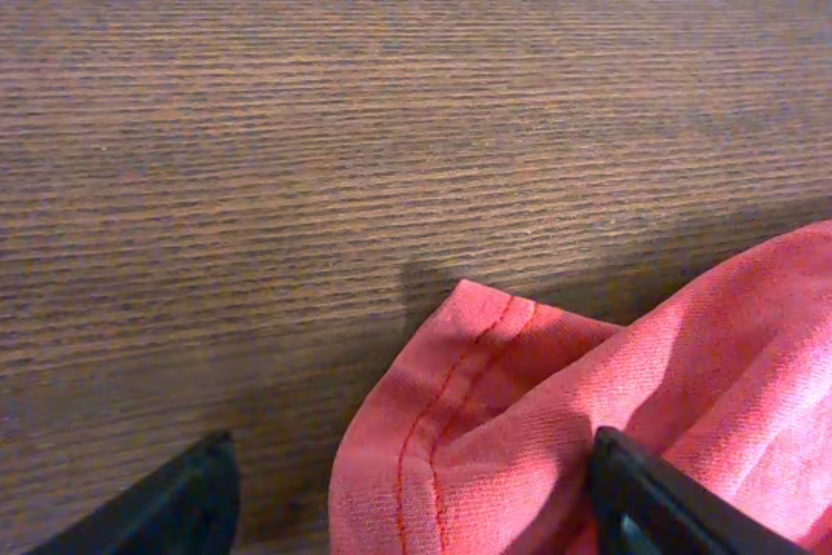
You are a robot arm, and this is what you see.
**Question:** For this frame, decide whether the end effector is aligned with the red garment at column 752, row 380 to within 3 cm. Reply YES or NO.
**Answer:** NO

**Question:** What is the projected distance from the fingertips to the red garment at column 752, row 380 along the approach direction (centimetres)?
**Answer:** 1.0

